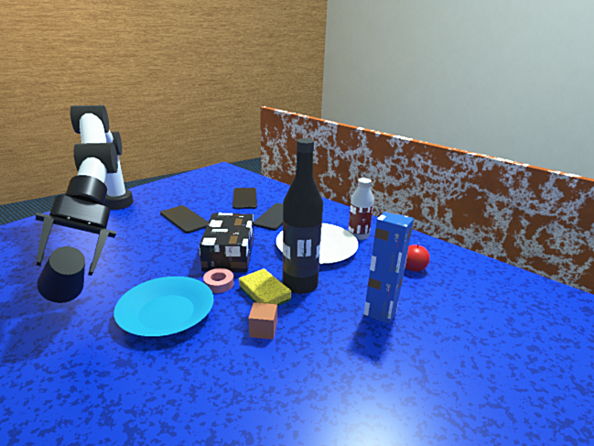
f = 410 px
Query: Between the sponge located at (264, 288) and the bottle located at (361, 210), how much farther out is the latter in inches? Round it. Use a full sentence.
Result: With the sponge located at (264, 288) set to zero depth, the bottle located at (361, 210) sits at 8 in.
Query: For this image, is the spot at (275, 207) less than 30 in away from the camera?
Result: No
Query: Need depth of the phone located at (185, 219) from the camera. I need it in inches. Round it. Use a full sentence.
Result: Seen from the camera, the phone located at (185, 219) lies at a depth of 42 in.
Query: Would you say the spot at (204, 248) lies more than 10 in from where the camera is?
Result: Yes
Query: Of the spot at (256, 354) and the spot at (129, 293), which one is farther from the camera? Use a full sentence.
Result: Seen from the camera, of the spot at (129, 293) and the spot at (256, 354) the further one is the spot at (129, 293).
